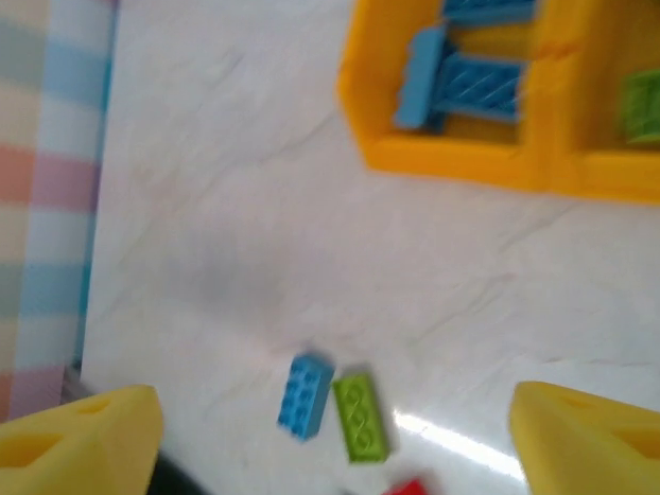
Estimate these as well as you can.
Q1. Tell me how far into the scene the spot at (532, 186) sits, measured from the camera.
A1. Somewhere near 22.6 cm.

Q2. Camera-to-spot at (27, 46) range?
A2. 60.7 cm.

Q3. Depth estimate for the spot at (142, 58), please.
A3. 58.2 cm from the camera.

